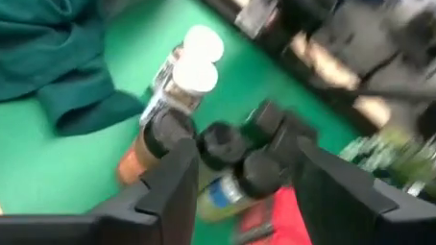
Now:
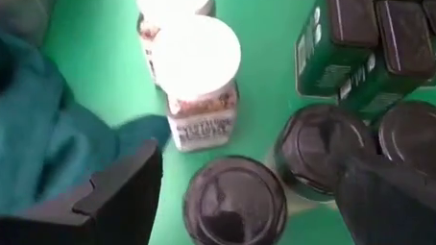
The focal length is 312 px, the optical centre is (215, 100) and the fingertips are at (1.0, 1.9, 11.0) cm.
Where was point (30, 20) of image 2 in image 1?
[114, 7]
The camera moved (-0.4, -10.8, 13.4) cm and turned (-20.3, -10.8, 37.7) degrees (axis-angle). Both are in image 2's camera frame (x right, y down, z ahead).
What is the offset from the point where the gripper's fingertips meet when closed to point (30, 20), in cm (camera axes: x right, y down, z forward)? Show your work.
Match in image 1: (114, 7)
Lens distortion: small
With the camera's turn undone = (114, 7) rotated by (20.3, 10.8, -37.7) degrees = (89, -39)
Disparity in x = 89 − 30 = 59 px
Pixels from centre = 89 − 215 = -126 px
Depth = (focal length × move right − pixels from centre × move ahead) / disparity = (312 × (-0.4) − (-126) × 13.4) / 59 = (-124.8 − (-1688.4)) / 59 = 1563.6 / 59 = 26.5 cm
Right of the camera = (x − centre x) × depth / focal length = (30 − 215) × 26.5 / 312 = -15.7 cm
Down from the camera = (y − centre y) × depth / focal length = (20 − 100) × 26.5 / 312 = -6.8 cm
Offset = (right, down, depth) − fingertips = (-15.7, -6.8, 26.5) − (1.0, 1.9, 11.0) = (-16.7, -8.7, 15.5) cm
Would the fingertips close on that exact spot? no
